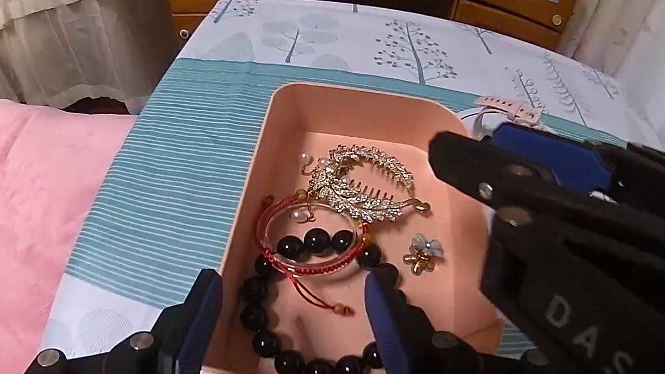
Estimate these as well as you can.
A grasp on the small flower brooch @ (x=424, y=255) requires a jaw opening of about 2 centimetres.
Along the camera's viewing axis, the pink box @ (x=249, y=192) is 17 centimetres out.
